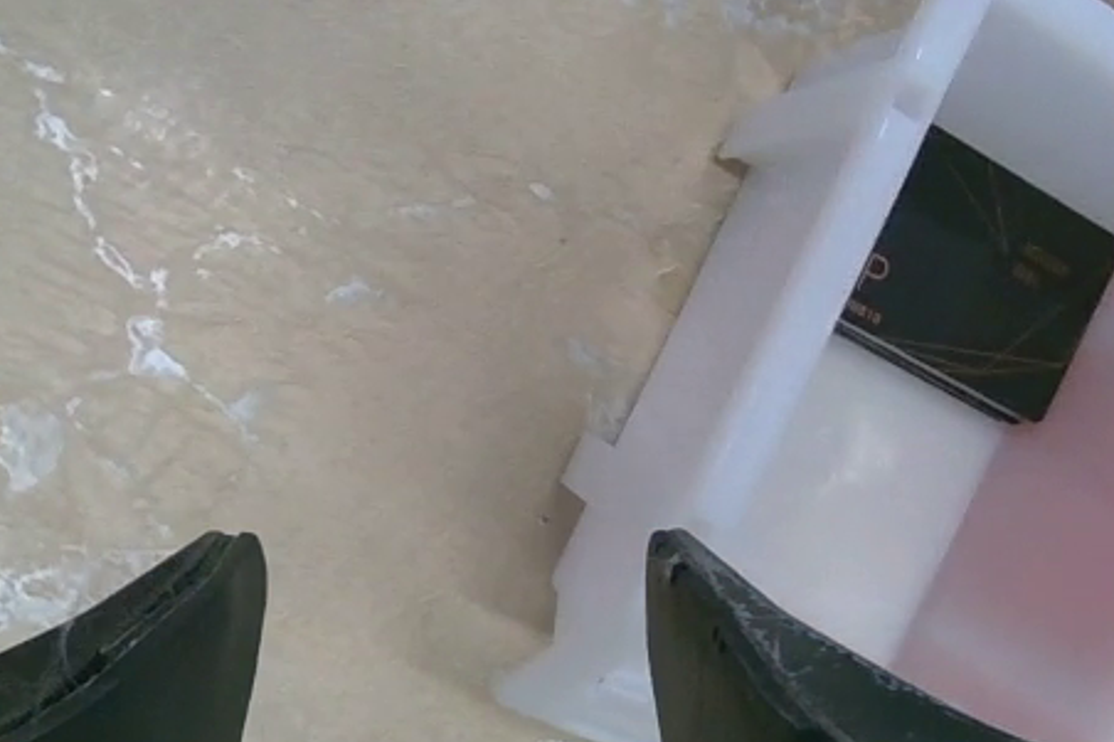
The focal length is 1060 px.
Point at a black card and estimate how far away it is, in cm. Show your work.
Pixel: (972, 304)
Edges: (931, 382), (1030, 186)
Size in pixels = √((1030 - 931)² + (382 - 186)²) = 220 px
Physical size ≈ 5.5 cm
Distance from the camera = focal length · physical size / size in pixels = 1060 · 5.5 / 220 = 26.5 cm
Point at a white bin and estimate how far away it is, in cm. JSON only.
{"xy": [1016, 560], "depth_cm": 26.4}
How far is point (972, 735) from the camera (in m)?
0.079
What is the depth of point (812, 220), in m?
0.194
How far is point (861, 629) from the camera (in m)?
0.288
